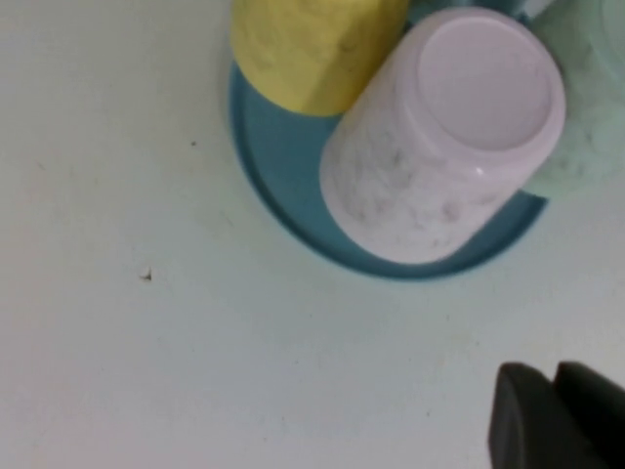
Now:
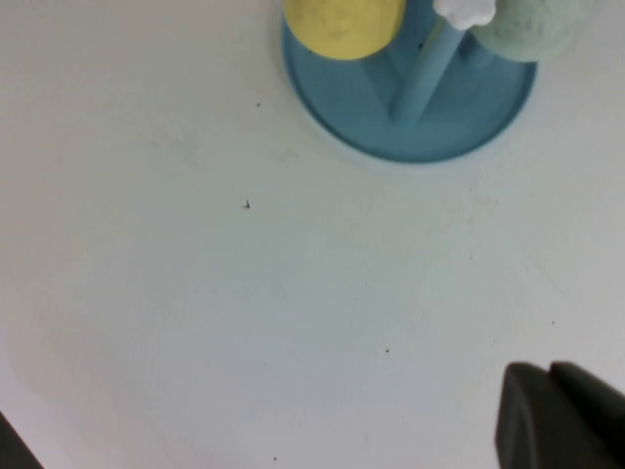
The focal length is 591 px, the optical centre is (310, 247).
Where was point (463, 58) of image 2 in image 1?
hidden
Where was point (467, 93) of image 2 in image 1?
hidden
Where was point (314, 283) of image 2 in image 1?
[213, 401]
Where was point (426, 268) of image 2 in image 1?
[365, 405]
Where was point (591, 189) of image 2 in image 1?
[596, 338]
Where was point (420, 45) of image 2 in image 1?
hidden
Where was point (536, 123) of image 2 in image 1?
[543, 239]
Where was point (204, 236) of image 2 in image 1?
[77, 311]
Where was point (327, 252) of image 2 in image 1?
[240, 361]
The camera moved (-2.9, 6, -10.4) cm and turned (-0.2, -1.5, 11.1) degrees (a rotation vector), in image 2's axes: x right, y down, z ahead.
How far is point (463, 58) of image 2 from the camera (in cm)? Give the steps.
Match in image 1: hidden, so can't triangulate
Estimated depth: about 44.4 cm
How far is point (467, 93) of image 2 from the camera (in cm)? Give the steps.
Match in image 1: hidden, so can't triangulate
Estimated depth: about 44.2 cm
